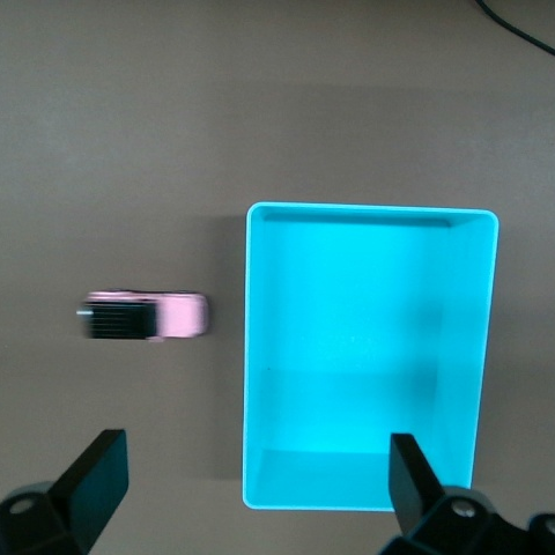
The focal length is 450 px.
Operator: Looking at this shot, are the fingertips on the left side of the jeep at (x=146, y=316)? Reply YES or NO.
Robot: NO
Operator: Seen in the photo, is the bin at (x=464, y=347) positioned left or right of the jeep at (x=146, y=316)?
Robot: Right
